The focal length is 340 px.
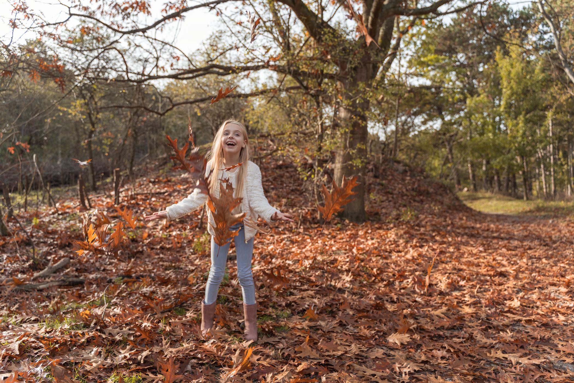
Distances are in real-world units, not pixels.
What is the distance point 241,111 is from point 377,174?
20.3ft

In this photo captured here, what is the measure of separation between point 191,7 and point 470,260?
275 inches

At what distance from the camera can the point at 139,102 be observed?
1166 centimetres

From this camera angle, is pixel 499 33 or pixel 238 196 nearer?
pixel 238 196

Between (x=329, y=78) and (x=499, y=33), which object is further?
(x=499, y=33)

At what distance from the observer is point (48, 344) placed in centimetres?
254

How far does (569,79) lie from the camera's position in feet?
51.4

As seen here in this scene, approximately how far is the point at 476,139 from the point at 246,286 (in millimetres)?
21880

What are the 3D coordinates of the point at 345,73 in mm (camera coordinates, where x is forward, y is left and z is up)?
(7695, -1317, 2674)

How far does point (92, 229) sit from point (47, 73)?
490 centimetres

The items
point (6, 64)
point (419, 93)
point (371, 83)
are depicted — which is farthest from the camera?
point (419, 93)

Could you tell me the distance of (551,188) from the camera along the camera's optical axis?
25.6m

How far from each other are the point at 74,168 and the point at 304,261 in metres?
17.0

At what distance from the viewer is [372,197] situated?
1127cm

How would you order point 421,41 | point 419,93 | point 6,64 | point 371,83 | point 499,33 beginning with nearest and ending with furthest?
point 6,64, point 371,83, point 421,41, point 419,93, point 499,33

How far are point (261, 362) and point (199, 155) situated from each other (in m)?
1.56

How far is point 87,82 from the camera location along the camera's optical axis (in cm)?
698

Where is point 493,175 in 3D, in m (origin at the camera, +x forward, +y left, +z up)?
(31.45, -19.11, 1.46)

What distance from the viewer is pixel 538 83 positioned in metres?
21.2

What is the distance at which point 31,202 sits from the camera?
11.4 metres

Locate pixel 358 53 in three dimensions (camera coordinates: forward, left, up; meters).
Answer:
(7.16, -1.51, 2.91)

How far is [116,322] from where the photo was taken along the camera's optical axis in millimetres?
3014
